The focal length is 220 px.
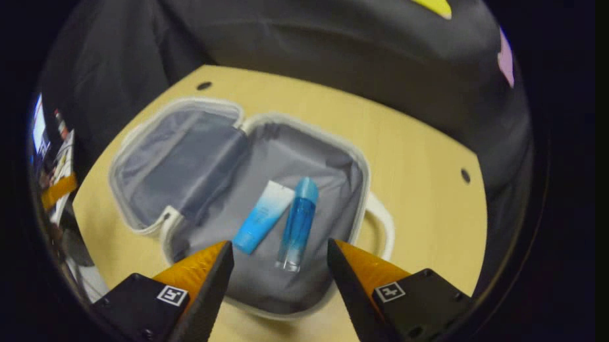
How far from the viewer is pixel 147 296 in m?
0.055

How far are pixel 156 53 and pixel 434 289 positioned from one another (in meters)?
0.852

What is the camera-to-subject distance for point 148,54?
48.0 cm

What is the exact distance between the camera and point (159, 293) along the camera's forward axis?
0.060 metres

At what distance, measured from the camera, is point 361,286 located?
0.090 m

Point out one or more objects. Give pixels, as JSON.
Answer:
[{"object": "blue bottle", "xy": [298, 222]}, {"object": "open suitcase", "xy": [316, 302]}, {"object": "blue-and-white tube", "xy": [263, 217]}]

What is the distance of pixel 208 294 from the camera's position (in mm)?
79

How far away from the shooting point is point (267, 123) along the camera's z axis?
1.022 feet

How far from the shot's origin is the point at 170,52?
1.665 feet

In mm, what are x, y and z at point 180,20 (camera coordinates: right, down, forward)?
(-352, -526, 415)

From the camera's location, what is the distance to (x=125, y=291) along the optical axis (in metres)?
0.053

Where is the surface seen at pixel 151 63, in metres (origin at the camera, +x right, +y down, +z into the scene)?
(-0.508, -0.429, 0.516)

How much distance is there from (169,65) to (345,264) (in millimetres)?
800

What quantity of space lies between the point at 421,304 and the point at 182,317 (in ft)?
0.309
